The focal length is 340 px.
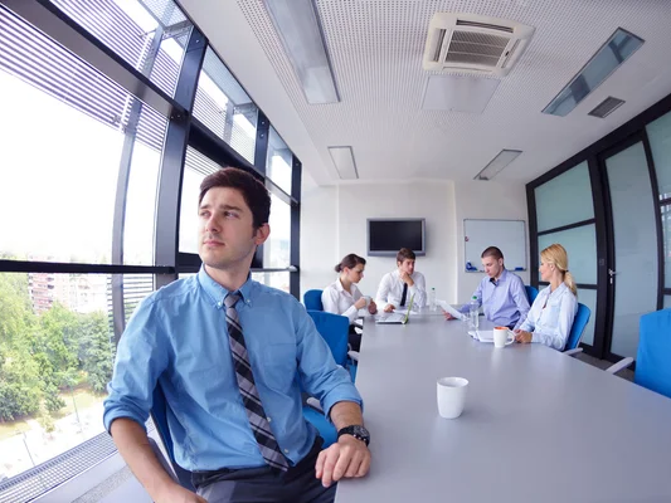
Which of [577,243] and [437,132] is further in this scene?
[577,243]

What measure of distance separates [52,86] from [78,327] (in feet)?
3.96

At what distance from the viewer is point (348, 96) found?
3345 millimetres

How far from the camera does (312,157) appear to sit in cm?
530

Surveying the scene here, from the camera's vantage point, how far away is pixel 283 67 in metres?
2.94

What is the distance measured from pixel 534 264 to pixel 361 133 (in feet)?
14.0

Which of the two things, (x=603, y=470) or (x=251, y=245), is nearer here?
(x=603, y=470)

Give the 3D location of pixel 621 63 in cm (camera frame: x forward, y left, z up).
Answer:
(278, -241, 158)

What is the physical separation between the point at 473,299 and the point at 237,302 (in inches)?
123

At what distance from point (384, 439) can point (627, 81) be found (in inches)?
154

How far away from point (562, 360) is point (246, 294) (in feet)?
5.28

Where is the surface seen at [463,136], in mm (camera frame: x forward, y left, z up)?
(4281, -1646, 1474)

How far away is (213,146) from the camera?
9.25 feet

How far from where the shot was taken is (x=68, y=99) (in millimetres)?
1741

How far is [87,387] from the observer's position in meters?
1.86

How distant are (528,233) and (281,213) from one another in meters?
4.63

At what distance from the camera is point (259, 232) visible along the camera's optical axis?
1221 mm

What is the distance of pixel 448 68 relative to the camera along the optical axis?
2.73 metres

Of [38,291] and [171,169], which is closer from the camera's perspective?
[38,291]

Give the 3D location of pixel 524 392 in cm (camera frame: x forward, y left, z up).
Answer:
(124, -70, -53)

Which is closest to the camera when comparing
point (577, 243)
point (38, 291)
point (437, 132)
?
point (38, 291)

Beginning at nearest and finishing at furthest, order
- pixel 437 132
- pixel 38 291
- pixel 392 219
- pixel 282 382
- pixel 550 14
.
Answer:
1. pixel 282 382
2. pixel 38 291
3. pixel 550 14
4. pixel 437 132
5. pixel 392 219

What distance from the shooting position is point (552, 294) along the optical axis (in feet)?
7.99
